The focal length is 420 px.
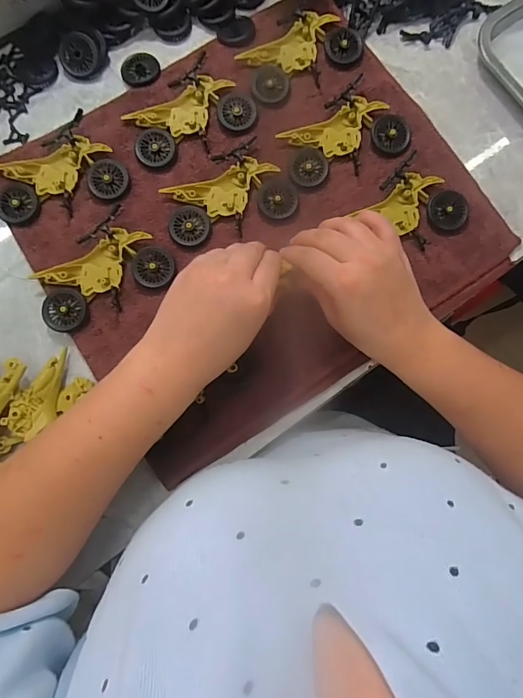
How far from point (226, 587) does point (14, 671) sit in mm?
125

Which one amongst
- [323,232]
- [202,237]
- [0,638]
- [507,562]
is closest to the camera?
[507,562]

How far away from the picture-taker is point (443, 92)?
0.400 m

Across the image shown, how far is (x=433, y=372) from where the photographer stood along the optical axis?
31.2cm

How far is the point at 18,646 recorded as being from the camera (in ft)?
0.801

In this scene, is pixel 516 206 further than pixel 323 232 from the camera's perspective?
Yes

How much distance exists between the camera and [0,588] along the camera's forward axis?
251 millimetres

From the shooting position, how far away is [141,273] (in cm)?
36.9

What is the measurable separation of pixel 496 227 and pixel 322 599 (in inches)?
13.59

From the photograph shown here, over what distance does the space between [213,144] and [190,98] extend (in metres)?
0.049

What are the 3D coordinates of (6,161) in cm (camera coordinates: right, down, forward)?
(-23.8, -17.6, 38.7)

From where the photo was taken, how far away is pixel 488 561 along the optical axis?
21.3cm

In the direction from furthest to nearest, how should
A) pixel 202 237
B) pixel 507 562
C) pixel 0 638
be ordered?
pixel 202 237 > pixel 0 638 > pixel 507 562

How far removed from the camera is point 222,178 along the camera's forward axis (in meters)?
0.379

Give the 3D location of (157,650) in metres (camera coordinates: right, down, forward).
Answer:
(-0.047, 0.137, 0.199)

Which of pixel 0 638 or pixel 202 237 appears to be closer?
pixel 0 638

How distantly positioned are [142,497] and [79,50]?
42.2cm

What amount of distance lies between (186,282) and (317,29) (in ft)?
1.002

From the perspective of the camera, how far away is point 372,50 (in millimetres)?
404

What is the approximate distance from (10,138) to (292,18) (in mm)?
298

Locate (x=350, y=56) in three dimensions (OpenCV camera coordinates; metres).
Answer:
(0.088, -0.288, 0.394)

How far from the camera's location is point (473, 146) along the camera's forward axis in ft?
1.276

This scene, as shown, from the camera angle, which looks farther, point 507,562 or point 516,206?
point 516,206
